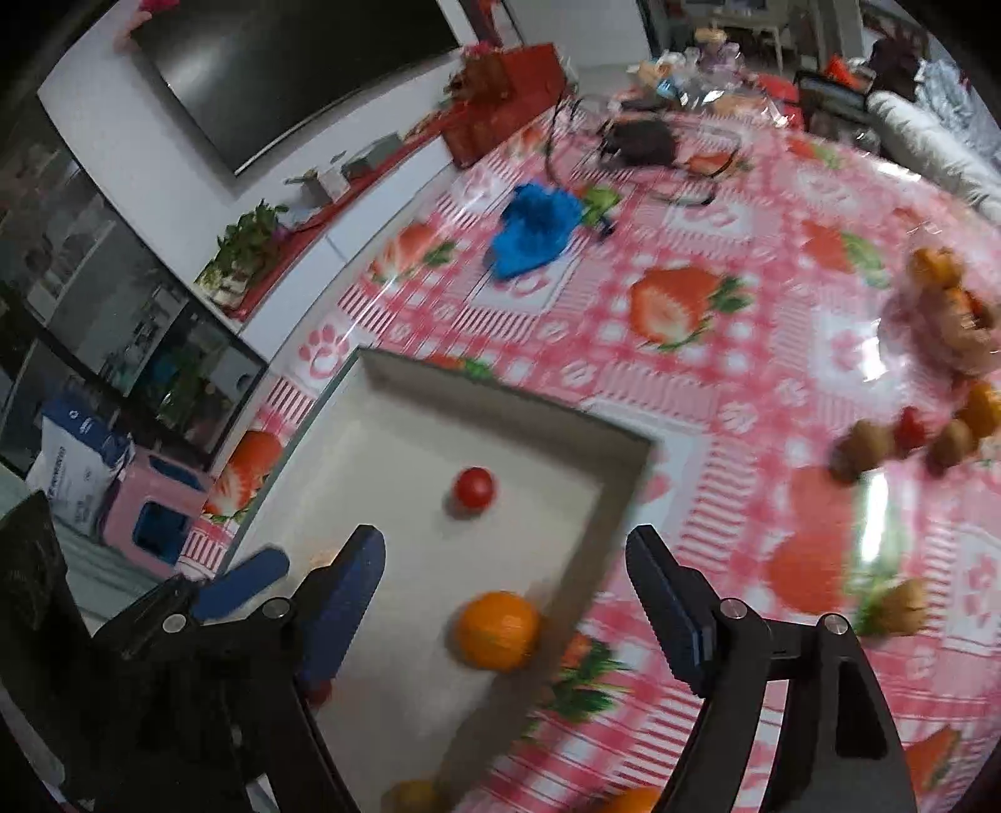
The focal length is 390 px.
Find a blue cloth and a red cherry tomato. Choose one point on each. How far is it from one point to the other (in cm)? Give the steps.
Blue cloth: pixel (540, 221), depth ~ 29.6 cm
Red cherry tomato: pixel (474, 489), depth ~ 19.1 cm
Offset across the image ~ 21.2 cm
Depth offset = 29.6 - 19.1 = 10.5 cm
Straight-line distance = sqrt(offset across the image**2 + depth offset**2) = sqrt(21.2**2 + 10.5**2) = 23.7 cm
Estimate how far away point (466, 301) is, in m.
0.296
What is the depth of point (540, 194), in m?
0.295
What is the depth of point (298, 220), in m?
1.440
